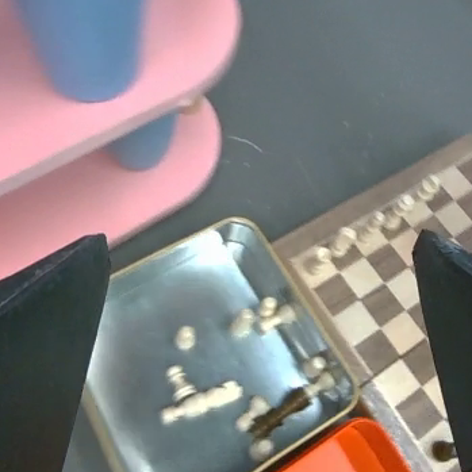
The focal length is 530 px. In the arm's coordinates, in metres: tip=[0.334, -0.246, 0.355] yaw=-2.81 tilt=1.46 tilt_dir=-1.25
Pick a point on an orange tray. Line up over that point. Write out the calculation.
Orange tray: at (355, 465)
Where the gripper would land: (200, 430)
Gap right in the picture ≈ 0.127 m
Gap up in the picture ≈ -0.022 m
Picture right, in the arm's axes = (cos(yaw), sin(yaw)) = (cos(-2.81), sin(-2.81)) = (-0.946, -0.326)
Picture up, in the arm's axes = (-sin(yaw), cos(yaw)) = (0.326, -0.946)
Move = gap right · picture right + gap up · picture up = 0.127 · (-0.946, -0.326) + (-0.022) · (0.326, -0.946) = (-0.127, -0.021) m
Target = tip + move = (0.334, -0.246) + (-0.127, -0.021) = (0.207, -0.267) m
Length of the move = √((-0.127)² + (-0.021)²) = 0.129 m
Lined up to begin with (within 0.02 m)? 0.129 ≥ 0.02, so no
